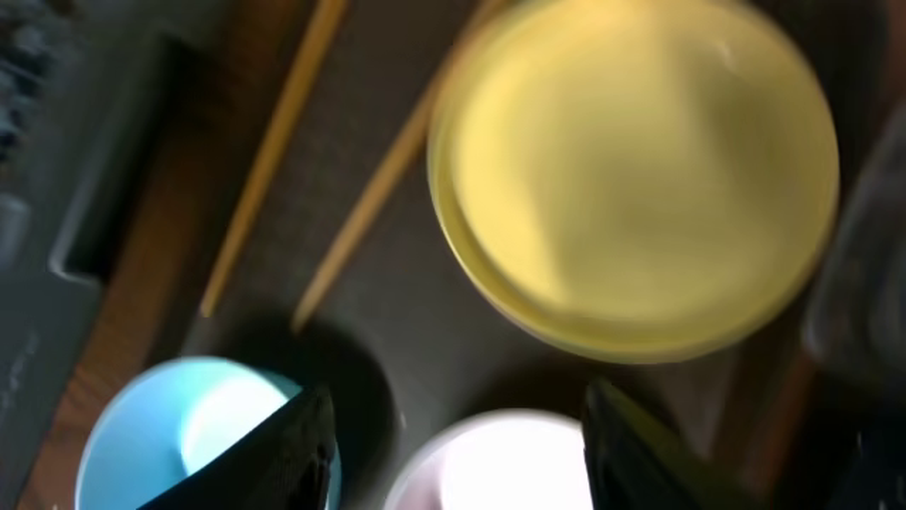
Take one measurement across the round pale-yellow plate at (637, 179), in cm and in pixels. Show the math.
Physical span ≈ 18.7 cm
Edges: (429, 182), (838, 182)
Apparent span = 838 − 429 = 409 px
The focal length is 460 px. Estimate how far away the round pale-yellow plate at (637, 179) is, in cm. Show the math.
Depth = focal length × physical span ÷ apparent span = 460 × 18.7 ÷ 409 = 21.0 cm
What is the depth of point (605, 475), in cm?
7.8
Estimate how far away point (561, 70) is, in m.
0.245
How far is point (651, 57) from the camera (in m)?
0.237
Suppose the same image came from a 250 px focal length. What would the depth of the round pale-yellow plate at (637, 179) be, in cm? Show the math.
Depth = focal length × physical span ÷ apparent span = 250 × 18.7 ÷ 409 = 11.4 cm
